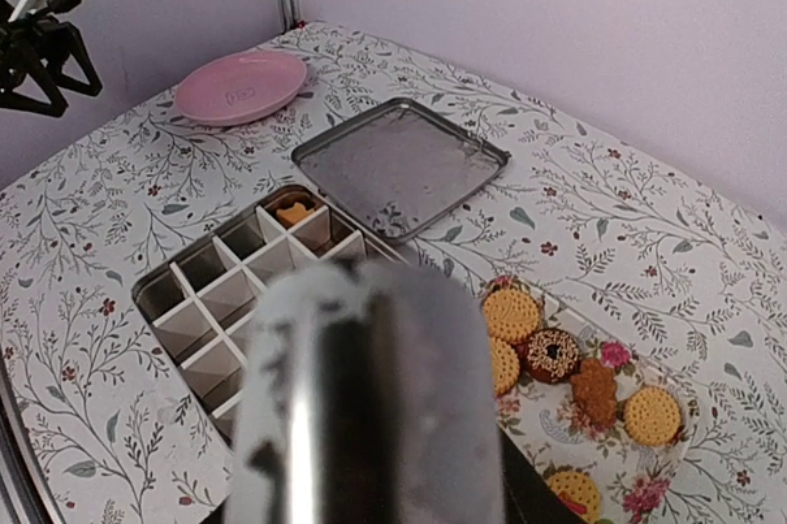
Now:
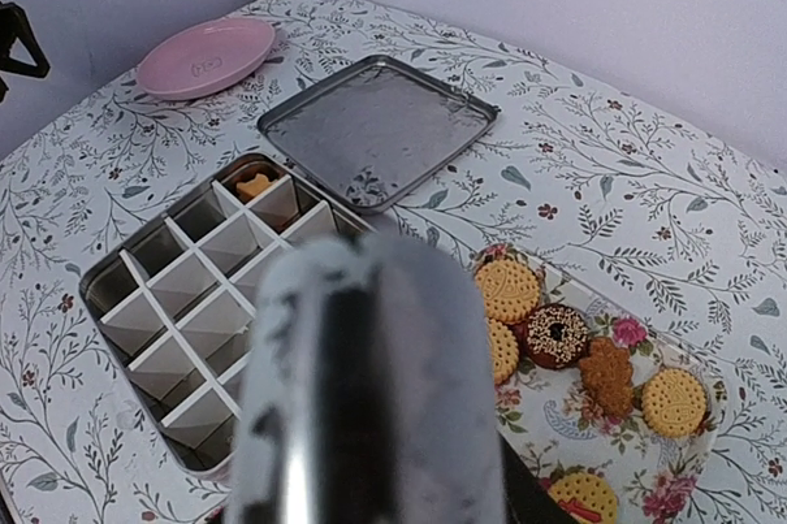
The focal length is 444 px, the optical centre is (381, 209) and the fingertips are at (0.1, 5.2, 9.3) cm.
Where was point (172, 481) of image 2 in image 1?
[210, 470]
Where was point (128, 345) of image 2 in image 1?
[174, 347]
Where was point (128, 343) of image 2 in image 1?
[175, 346]
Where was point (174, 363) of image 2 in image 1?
[222, 364]
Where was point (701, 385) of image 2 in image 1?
[677, 402]
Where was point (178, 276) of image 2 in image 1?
[226, 289]
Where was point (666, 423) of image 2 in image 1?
[644, 433]
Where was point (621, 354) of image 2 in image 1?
[607, 373]
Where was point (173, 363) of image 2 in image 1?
[220, 364]
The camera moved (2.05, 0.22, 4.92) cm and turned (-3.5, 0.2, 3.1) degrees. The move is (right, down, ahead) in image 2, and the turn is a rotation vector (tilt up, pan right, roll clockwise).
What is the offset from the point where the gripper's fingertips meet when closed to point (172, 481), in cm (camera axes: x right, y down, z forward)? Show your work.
In image 1: (210, 470)
Lens distortion: too large to triangulate
Estimated depth ≈ 22.5 cm
Right of the camera ≈ -13.4 cm
Down from the camera ≈ 17.4 cm
From the fingertips = (right, down, depth) - fingertips = (-13.4, 17.4, 22.5) - (0.1, 5.2, 9.3) = (-13.5, 12.2, 13.2) cm
If I closed now, would that point be between the fingertips? no
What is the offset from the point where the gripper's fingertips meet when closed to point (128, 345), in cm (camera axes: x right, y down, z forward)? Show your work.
In image 1: (174, 347)
Lens distortion: too large to triangulate
Estimated depth ≈ 27.1 cm
Right of the camera ≈ -18.1 cm
Down from the camera ≈ 9.7 cm
From the fingertips = (right, down, depth) - fingertips = (-18.1, 9.7, 27.1) - (0.1, 5.2, 9.3) = (-18.2, 4.5, 17.8) cm
If I closed now, would that point be between the fingertips? no
